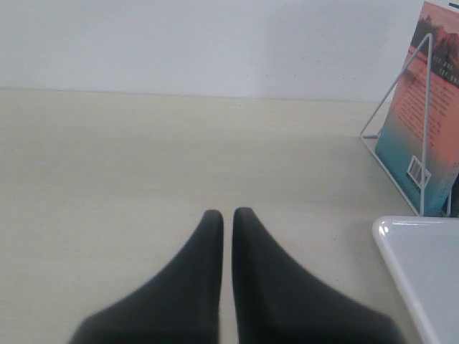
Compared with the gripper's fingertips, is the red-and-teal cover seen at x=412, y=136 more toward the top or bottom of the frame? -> The red-and-teal cover seen at x=412, y=136 is nearer the top of the frame than the gripper's fingertips.
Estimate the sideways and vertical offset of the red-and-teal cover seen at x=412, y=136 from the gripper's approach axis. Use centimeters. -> The gripper should go 22.7 cm right and 6.1 cm down.
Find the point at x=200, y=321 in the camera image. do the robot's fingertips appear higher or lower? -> The robot's fingertips are higher in the camera image.
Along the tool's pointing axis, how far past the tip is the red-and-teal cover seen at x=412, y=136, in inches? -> Approx. 12.7 in.
